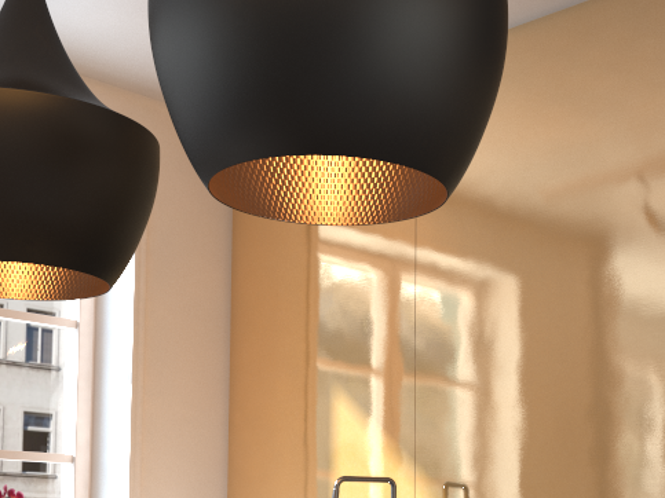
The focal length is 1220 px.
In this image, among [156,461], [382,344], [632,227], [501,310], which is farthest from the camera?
[156,461]

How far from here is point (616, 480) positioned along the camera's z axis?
11.8 ft

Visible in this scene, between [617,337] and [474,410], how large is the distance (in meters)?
0.62

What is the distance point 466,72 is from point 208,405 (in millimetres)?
3810

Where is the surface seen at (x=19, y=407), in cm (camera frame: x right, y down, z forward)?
(-1278, 660, 5150)

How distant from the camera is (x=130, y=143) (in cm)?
188

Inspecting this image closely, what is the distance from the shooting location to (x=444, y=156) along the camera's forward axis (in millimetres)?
1354

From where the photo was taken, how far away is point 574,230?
3.91 metres

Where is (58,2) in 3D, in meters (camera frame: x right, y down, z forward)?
(-0.87, -0.78, 4.27)

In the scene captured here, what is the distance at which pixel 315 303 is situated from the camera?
15.7 feet

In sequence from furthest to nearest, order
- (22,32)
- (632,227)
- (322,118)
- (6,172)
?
(632,227) → (22,32) → (6,172) → (322,118)

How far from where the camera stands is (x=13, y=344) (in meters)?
52.1

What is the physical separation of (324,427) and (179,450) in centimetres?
63

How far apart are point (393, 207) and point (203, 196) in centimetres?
367

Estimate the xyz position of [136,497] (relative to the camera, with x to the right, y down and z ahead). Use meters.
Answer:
(-0.75, 0.95, 4.68)

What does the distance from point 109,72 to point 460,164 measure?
11.8 ft

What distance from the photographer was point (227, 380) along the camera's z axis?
5098mm

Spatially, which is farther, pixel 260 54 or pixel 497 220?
pixel 497 220

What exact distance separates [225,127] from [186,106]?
2.5 inches

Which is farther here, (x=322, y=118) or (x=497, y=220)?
(x=497, y=220)

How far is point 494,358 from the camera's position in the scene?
4061 millimetres

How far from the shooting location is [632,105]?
3.84m

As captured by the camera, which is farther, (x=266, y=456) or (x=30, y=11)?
(x=266, y=456)
